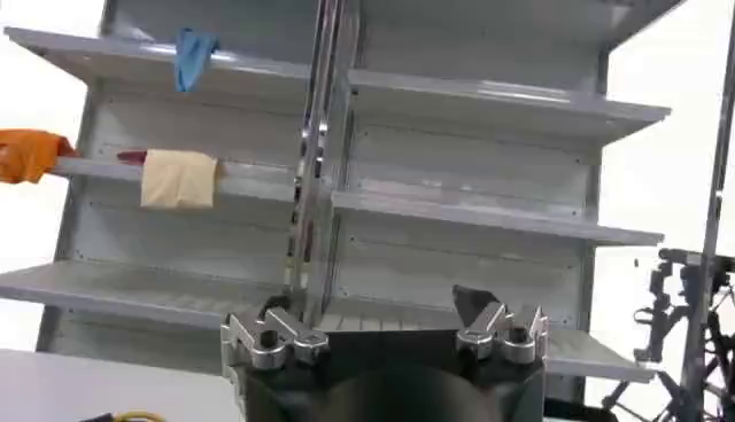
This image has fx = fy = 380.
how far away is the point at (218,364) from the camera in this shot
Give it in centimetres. The camera is 135.3 cm from the point at (218,364).
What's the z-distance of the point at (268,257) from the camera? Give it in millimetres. Its depth is about 1391 mm.
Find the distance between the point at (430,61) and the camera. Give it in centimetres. Estimated at 143.6 cm.
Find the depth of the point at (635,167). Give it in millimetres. 1381 mm from the camera.
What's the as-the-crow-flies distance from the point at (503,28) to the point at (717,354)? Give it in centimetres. Best guess: 124.5 cm.
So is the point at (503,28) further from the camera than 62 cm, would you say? Yes
